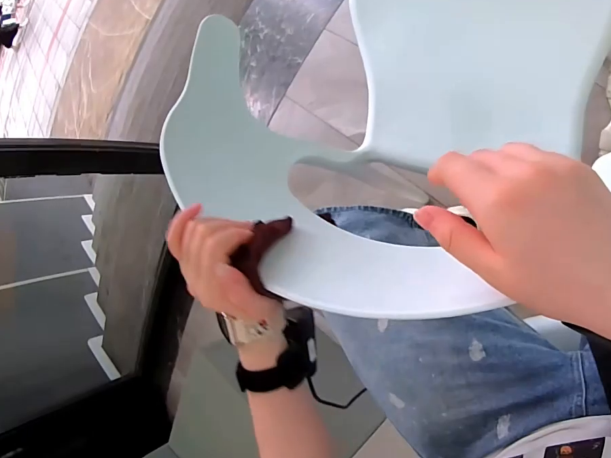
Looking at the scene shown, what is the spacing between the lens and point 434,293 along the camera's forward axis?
23.2 centimetres

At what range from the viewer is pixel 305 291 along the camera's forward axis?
0.267 m

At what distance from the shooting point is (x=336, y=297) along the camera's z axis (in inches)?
10.05

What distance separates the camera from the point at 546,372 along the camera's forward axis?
14.24 inches

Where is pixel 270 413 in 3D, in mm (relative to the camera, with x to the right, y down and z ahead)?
(-40, 164, 356)

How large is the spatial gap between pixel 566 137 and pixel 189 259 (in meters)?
0.429

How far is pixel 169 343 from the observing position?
65.48 inches

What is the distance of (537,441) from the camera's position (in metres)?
0.318

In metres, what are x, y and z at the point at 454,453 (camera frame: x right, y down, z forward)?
(0.157, 0.259, 0.406)

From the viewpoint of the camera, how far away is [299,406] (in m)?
0.356

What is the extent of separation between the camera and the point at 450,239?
0.647 ft

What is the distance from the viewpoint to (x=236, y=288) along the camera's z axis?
0.279m

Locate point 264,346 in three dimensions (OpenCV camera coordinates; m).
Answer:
(-0.038, 0.097, 0.347)
